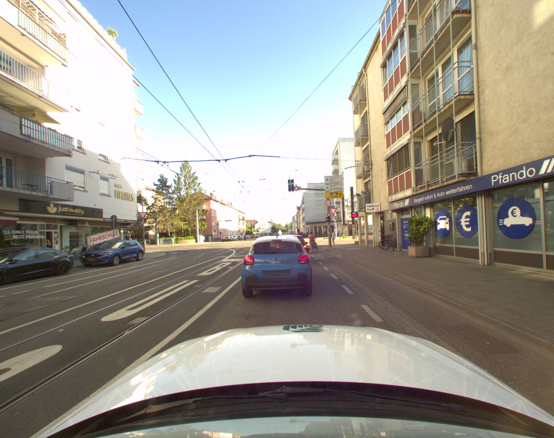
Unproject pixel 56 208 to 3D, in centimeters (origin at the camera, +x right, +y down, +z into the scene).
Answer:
(-1398, -59, 1735)

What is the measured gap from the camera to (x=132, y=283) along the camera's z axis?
8.75 meters

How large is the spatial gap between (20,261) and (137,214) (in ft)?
47.4

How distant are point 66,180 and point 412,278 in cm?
2190

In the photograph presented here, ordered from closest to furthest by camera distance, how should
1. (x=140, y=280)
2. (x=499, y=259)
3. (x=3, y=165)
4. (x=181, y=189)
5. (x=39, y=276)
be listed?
(x=499, y=259), (x=140, y=280), (x=39, y=276), (x=3, y=165), (x=181, y=189)

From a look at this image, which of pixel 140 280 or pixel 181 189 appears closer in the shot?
pixel 140 280

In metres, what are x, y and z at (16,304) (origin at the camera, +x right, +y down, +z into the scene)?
(-6.46, 2.12, 6.73)

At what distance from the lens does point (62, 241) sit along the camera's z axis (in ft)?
64.6

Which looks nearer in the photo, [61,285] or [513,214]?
[513,214]

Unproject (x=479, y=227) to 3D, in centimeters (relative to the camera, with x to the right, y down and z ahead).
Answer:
(687, 29, 769)

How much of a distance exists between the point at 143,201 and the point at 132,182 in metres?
42.0

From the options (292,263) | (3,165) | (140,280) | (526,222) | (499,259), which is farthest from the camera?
(3,165)

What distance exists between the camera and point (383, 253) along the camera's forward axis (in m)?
13.2

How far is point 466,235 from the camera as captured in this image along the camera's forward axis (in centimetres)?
856

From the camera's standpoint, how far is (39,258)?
1198cm

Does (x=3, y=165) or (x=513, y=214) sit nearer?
(x=513, y=214)

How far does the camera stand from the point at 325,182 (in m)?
23.2

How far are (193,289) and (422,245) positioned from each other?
9793 mm

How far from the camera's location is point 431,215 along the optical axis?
1078 centimetres

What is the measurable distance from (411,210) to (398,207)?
0.70 meters

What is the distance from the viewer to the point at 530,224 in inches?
241

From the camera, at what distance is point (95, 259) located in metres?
15.3

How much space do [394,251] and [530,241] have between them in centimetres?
804
